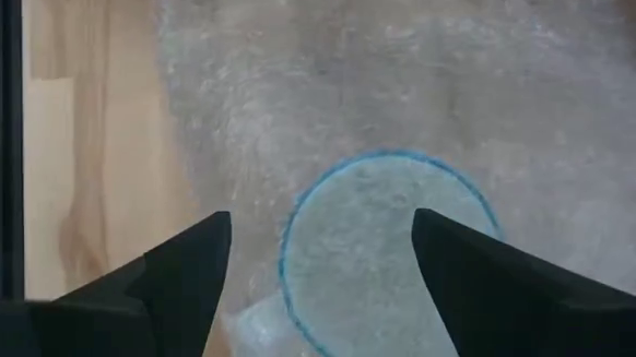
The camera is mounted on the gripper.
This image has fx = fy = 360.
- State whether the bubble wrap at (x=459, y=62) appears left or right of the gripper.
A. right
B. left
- A
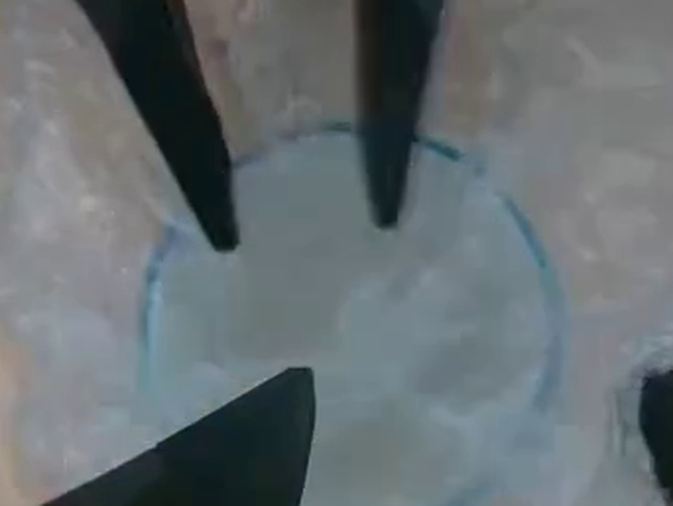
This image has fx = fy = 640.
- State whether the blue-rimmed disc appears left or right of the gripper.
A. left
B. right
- A
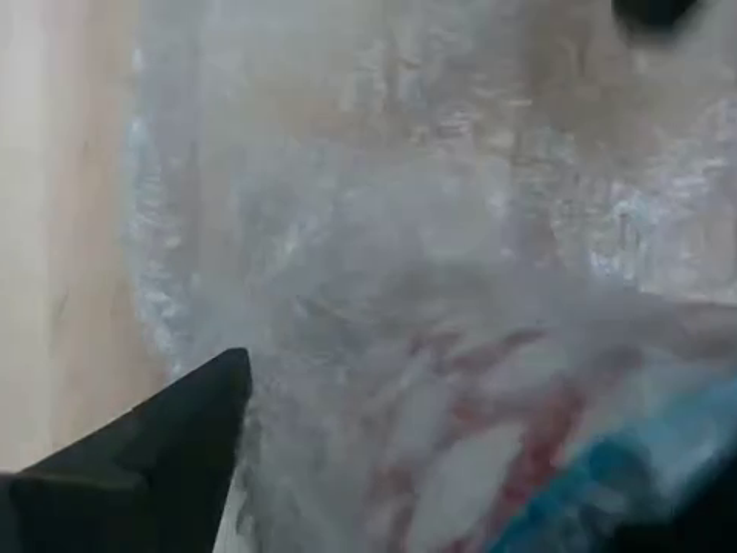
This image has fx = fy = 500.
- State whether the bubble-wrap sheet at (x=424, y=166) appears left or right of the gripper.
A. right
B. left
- A
